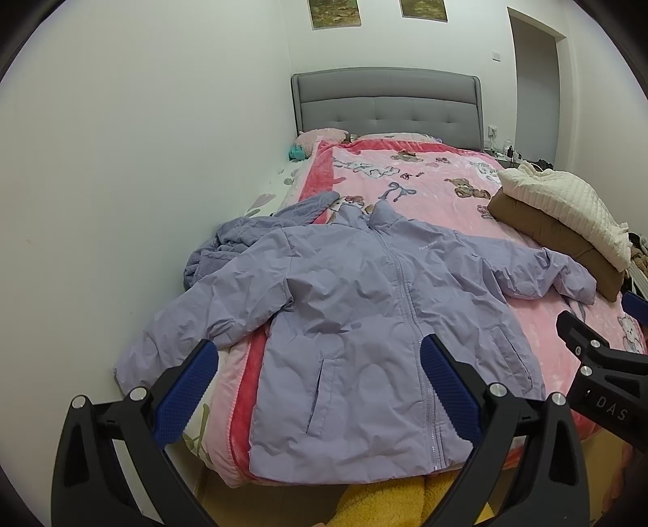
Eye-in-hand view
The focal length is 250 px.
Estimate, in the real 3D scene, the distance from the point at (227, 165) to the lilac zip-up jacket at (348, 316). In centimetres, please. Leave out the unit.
75.8
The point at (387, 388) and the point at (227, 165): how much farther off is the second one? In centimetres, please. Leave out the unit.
49.5
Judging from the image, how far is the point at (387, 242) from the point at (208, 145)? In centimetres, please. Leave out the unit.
67.0
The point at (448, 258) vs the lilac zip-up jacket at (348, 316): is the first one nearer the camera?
No.
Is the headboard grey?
Yes, the headboard is grey.
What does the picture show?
A light purple-grey jacket is spread out on a bed with pink patterned bedding, with black and blue gripper jaws in the foreground.
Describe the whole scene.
A bed with a grey headboard and pink patterned bedding stands against a white wall, with a light purple-grey jacket laid open across it. Folded white and brown fabrics are stacked on the right side of the bed, and two small pictures hang on the wall behind. Black grippers with blue pads reach in from both lower corners, and something yellow is visible at the bottom.
